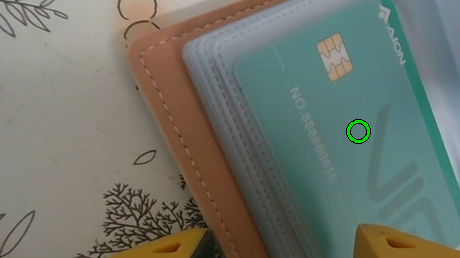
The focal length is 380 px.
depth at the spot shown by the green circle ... 10.6 centimetres
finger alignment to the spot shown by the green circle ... right: 2.1 centimetres, up: 1.9 centimetres
